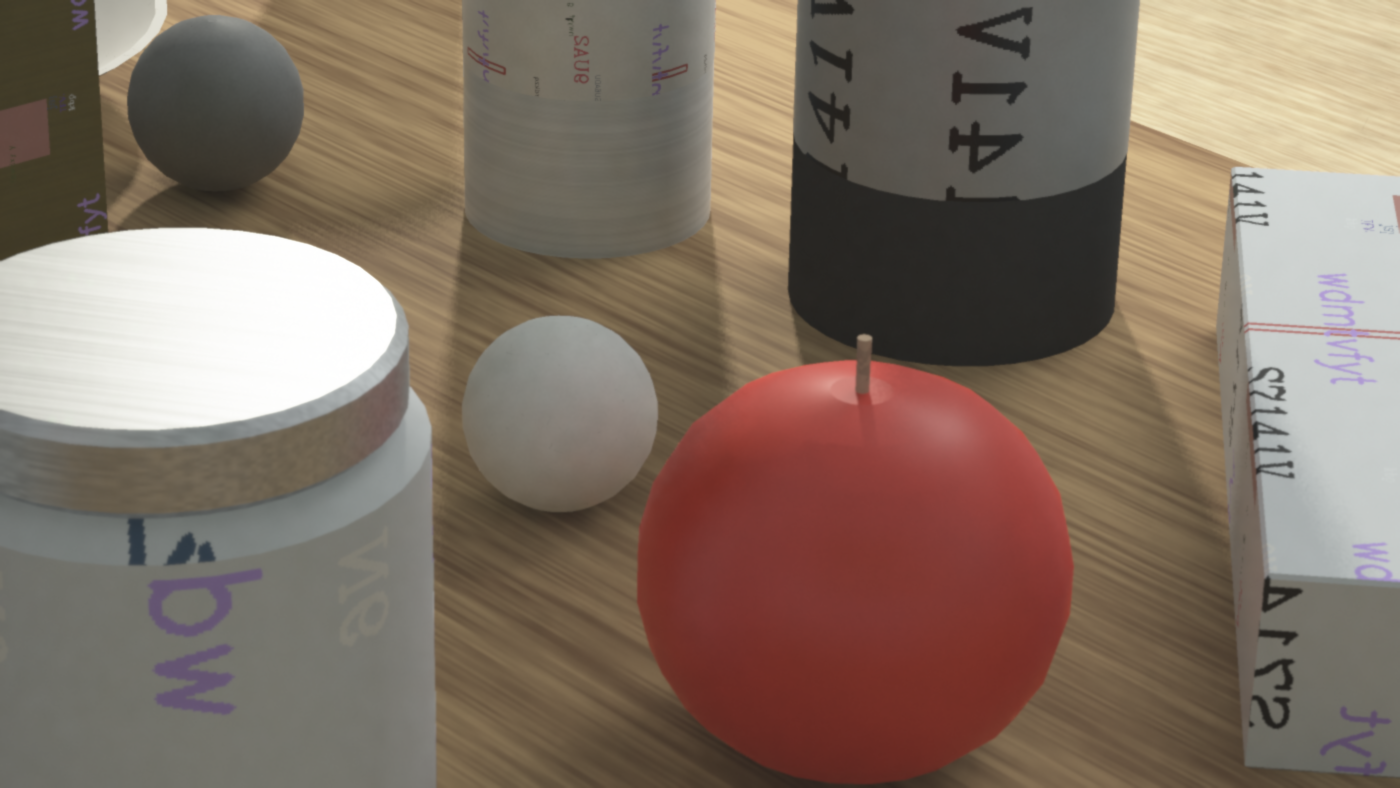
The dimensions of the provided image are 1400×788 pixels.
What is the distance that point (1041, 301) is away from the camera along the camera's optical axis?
30.79 inches

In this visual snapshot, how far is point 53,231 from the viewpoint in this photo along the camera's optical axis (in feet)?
2.50

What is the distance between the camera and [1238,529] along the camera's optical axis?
693 millimetres

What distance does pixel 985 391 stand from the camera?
0.77 meters

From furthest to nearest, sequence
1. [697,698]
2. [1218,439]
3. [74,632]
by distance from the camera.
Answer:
[1218,439] > [697,698] > [74,632]

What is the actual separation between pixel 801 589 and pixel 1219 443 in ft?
0.62

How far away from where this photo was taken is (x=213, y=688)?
0.53 meters

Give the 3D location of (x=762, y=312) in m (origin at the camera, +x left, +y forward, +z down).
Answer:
(-0.014, 0.808, -0.019)

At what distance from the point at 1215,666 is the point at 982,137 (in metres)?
0.14

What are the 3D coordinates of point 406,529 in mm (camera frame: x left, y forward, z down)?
(46, 549, 21)

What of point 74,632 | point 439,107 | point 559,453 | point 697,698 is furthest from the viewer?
point 439,107

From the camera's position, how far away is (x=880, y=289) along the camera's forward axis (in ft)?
2.56

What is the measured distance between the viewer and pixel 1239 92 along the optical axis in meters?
2.77

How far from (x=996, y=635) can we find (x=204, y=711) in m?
0.14

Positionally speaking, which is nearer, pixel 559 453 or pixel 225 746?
pixel 225 746

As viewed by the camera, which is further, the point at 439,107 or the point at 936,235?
the point at 439,107

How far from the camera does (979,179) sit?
764mm

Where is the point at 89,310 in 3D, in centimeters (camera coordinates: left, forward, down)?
(9.6, 55.4, -1.3)

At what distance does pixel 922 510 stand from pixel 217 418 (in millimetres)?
132

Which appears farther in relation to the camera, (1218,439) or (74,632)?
(1218,439)

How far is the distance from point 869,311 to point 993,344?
0.03m

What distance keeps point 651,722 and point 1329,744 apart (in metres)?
0.12

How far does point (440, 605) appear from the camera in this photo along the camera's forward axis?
68.6 centimetres
